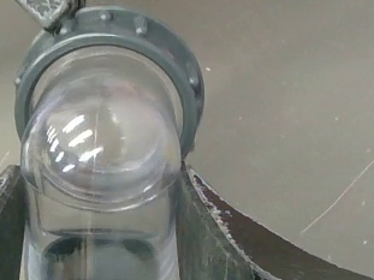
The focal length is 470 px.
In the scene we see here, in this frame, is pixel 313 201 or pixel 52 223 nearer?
pixel 52 223

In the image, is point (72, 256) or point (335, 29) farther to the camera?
point (335, 29)

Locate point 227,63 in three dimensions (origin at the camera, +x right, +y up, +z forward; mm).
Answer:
(38, 75, 465)

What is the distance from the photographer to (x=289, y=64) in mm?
460

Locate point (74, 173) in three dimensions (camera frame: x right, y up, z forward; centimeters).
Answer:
(-3.0, -0.9, 12.2)

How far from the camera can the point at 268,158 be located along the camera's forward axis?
41.2cm

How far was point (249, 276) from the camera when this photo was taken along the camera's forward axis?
74mm

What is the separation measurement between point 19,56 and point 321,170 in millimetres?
320

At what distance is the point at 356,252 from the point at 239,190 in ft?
0.311

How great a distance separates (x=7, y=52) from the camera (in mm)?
490

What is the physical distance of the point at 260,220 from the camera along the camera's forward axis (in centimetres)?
38.5

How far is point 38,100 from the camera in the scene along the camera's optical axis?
14.2cm

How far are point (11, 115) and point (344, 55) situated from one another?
0.324 m

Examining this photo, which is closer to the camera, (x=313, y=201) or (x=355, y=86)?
(x=313, y=201)

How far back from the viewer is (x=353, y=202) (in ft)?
1.278

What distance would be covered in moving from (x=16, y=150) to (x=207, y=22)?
234mm

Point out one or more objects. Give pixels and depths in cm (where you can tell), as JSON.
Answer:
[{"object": "clear plastic pipe elbow", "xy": [96, 146]}, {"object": "grey threaded collar", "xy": [179, 79], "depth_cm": 14.9}]

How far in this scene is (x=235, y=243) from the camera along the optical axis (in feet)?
0.300
